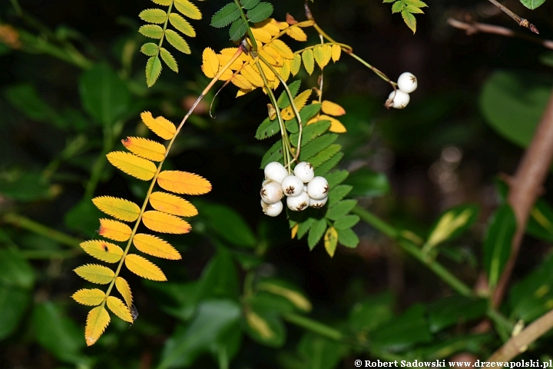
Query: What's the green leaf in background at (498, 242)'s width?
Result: 1.8 centimeters, roughly.
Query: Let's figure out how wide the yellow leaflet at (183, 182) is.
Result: 0.9 centimeters or so.
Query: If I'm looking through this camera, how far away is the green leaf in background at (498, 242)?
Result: Around 57.7 centimeters.
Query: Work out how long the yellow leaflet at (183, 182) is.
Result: I make the yellow leaflet at (183, 182) about 2.3 centimeters.
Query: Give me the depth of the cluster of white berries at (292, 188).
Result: Its depth is about 35.9 centimeters.
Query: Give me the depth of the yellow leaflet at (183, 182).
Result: I'd estimate 37.3 centimeters.
